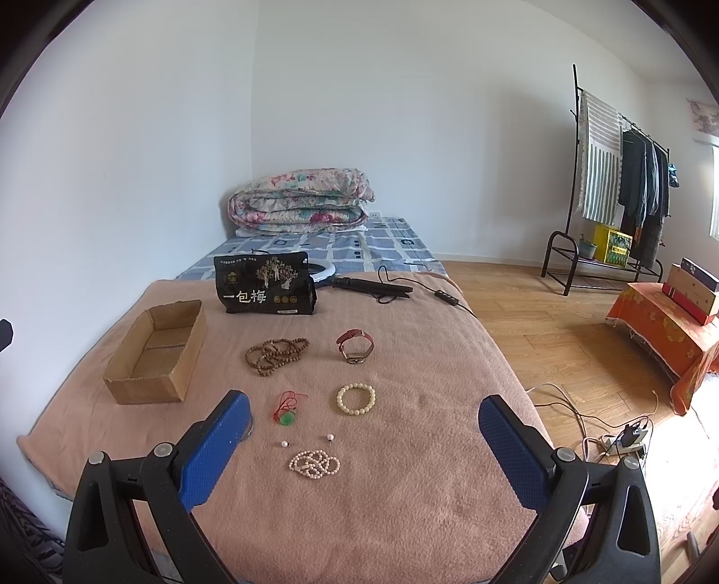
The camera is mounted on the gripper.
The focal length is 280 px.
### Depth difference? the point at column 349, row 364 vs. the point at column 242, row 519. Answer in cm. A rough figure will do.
~25cm.

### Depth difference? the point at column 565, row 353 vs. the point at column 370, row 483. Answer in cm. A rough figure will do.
~71cm.

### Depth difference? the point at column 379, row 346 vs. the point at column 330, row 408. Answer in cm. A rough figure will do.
~13cm.

